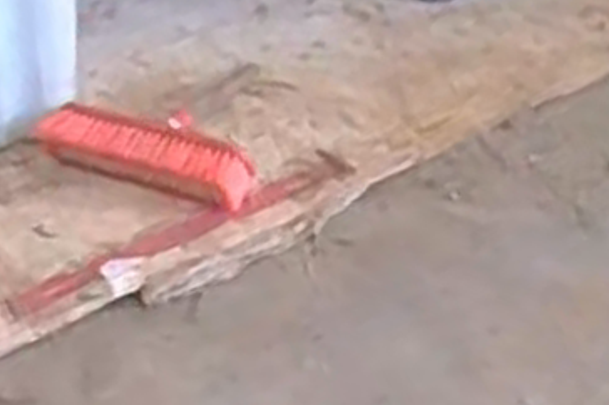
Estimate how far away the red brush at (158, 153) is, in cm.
136.8
